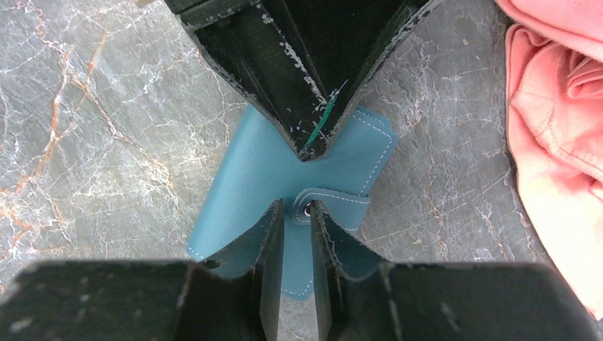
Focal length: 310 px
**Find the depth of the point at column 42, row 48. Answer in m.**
0.141 metres.

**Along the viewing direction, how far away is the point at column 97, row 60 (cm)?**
14.5 centimetres.

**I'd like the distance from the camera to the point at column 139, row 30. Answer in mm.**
145 millimetres.

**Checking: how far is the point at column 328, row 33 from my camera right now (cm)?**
9.5 centimetres.

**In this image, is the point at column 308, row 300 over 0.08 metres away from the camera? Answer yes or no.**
Yes.

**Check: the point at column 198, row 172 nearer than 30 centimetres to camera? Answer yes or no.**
Yes.

